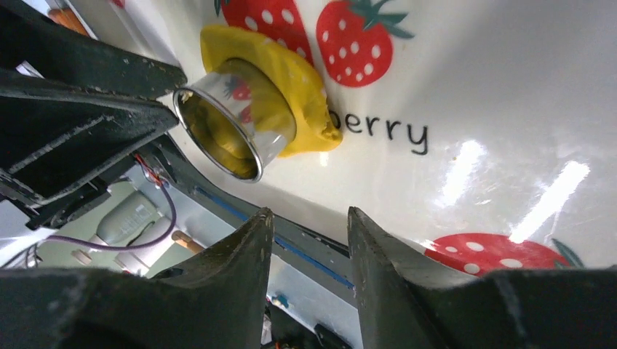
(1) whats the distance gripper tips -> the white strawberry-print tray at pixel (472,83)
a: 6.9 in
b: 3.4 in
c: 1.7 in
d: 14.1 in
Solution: b
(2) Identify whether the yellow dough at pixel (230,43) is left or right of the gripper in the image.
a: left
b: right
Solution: a
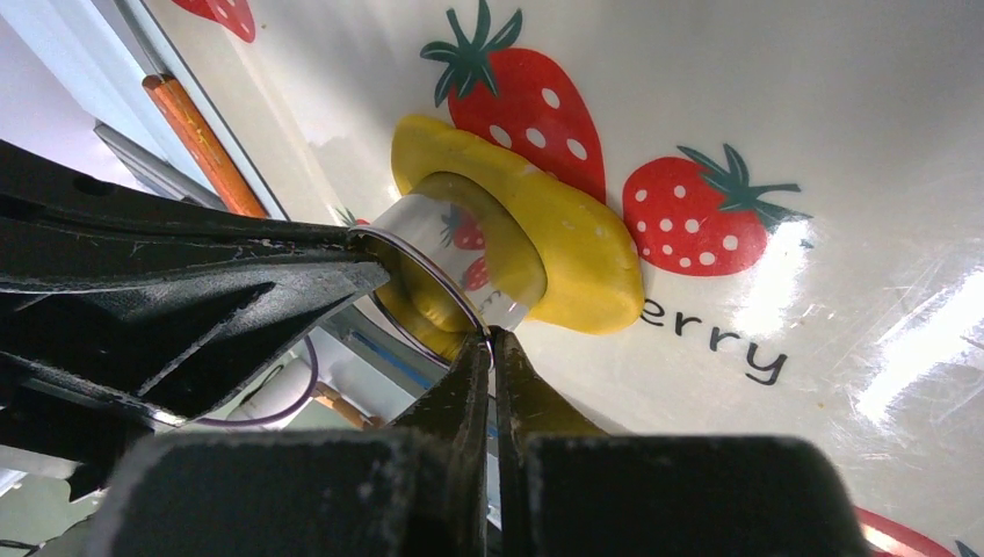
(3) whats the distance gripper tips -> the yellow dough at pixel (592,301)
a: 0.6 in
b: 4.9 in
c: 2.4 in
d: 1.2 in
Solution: d
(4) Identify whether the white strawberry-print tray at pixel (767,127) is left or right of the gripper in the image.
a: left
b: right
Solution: b
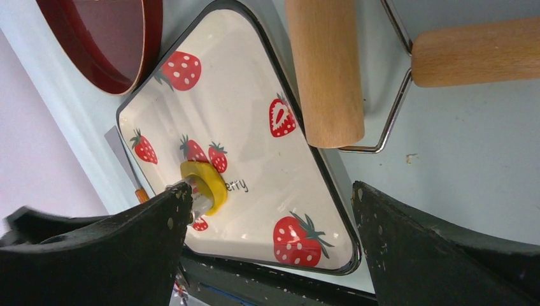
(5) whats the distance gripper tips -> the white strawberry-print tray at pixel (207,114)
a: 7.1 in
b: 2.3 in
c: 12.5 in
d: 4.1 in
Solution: a
